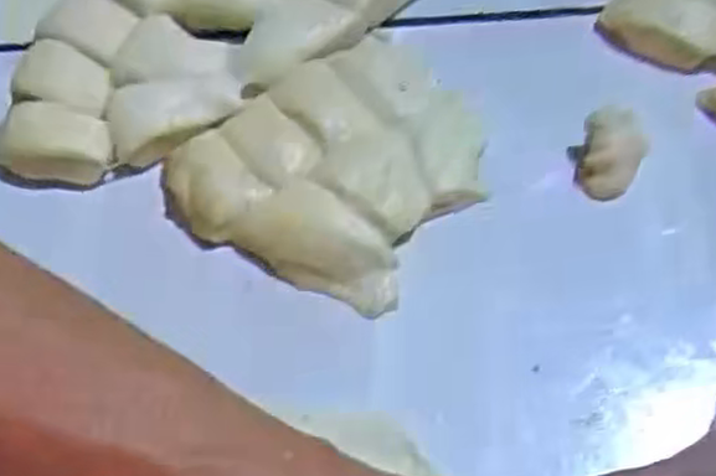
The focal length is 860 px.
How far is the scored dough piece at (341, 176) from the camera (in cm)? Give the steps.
Endpoints: (417, 60), (254, 262)
Physical span ≈ 11.1 cm
Span in the image = √((417 − 254)² + (262 − 60)²) = 260 px
Depth = focal length × physical span / span in the image = 860 × 11.1 / 260 = 36.7 cm
